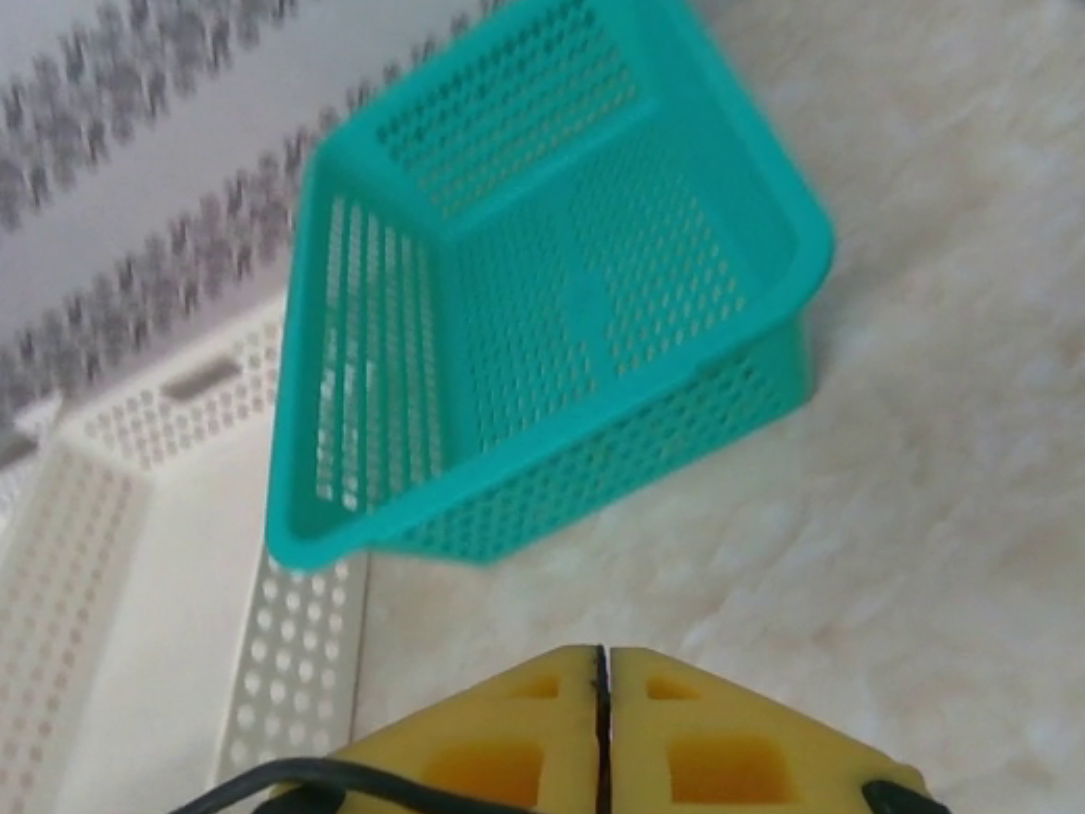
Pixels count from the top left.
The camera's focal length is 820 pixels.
Q: In this wrist-camera shot, is the teal basket at (567, 248) to the right or the left of the outer white basket at (140, 658)?
A: right
Q: To get the teal basket at (567, 248) to the outer white basket at (140, 658), which way does it have to go in the frame: down or up?
A: down
Q: From this view, does the teal basket at (567, 248) appear wider than 200 millimeters? True or false?
A: true
